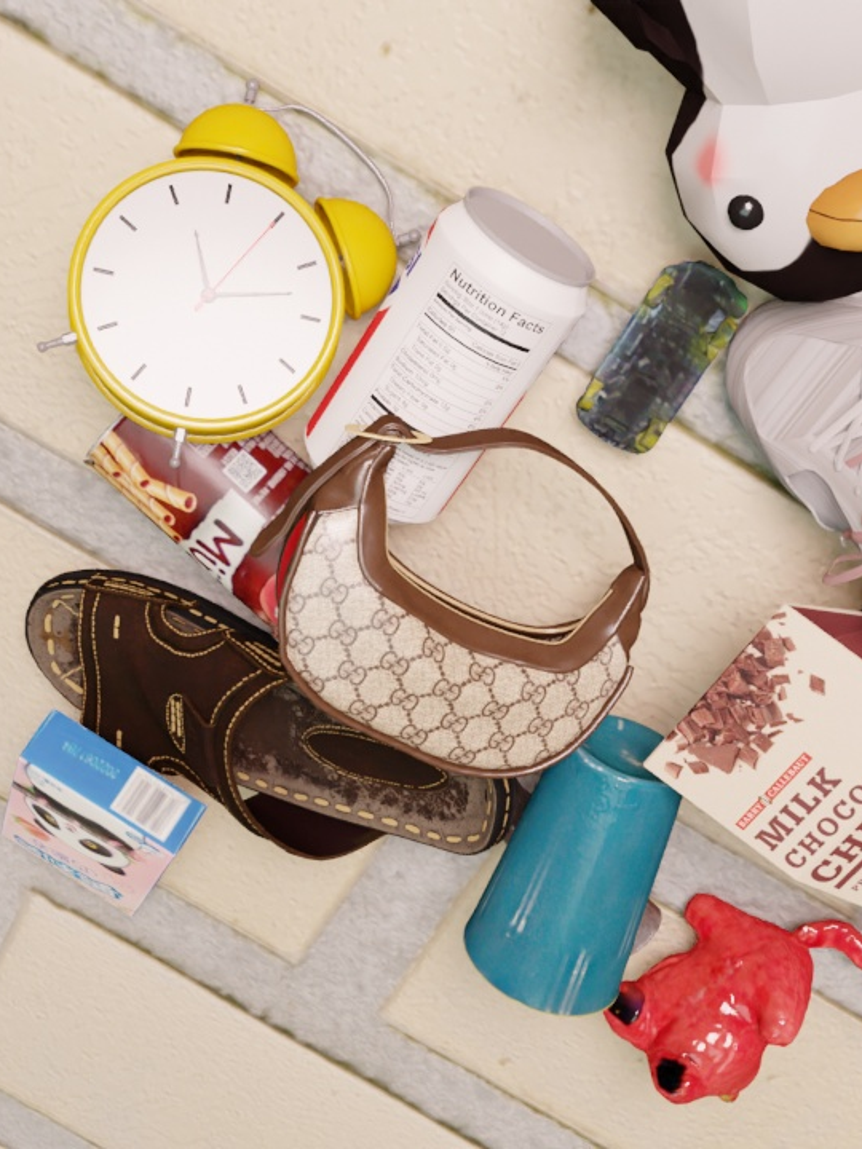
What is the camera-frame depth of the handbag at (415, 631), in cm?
60.7
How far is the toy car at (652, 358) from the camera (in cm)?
61.0
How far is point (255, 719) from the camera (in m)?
0.663
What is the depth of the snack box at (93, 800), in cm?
74.6
